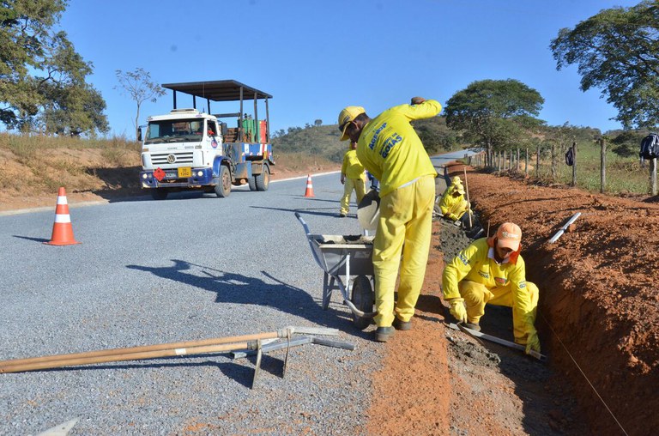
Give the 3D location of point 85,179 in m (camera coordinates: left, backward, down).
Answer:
(8.64, -19.19, -1.35)

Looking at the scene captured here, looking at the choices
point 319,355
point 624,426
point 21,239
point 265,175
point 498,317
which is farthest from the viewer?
point 265,175

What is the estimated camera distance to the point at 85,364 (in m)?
3.45

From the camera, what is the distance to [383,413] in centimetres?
306

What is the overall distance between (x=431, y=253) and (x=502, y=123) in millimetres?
27398

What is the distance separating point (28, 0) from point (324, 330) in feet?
85.7

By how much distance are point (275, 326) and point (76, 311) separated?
185 centimetres

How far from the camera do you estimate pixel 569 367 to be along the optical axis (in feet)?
14.2

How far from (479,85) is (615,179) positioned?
22.8 meters

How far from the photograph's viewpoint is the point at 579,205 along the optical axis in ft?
29.5

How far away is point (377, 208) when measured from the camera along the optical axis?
14.8ft

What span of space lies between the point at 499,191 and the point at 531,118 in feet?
74.3

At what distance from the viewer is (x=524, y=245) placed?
24.4 ft

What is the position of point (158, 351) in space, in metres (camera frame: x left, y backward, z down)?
(1.04, -3.29, 0.81)

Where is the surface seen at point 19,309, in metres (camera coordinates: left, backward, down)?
(2.79, -4.88, 0.82)

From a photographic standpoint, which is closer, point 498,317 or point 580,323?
point 580,323

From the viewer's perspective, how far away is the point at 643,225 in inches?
247

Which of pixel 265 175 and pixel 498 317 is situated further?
pixel 265 175

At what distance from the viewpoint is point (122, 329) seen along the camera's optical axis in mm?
4352

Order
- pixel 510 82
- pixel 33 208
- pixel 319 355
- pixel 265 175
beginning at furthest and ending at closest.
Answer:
pixel 510 82 → pixel 265 175 → pixel 33 208 → pixel 319 355

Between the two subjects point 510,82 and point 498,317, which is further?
point 510,82

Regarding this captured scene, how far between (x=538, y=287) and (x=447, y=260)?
85.8 inches

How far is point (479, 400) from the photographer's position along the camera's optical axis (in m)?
3.56
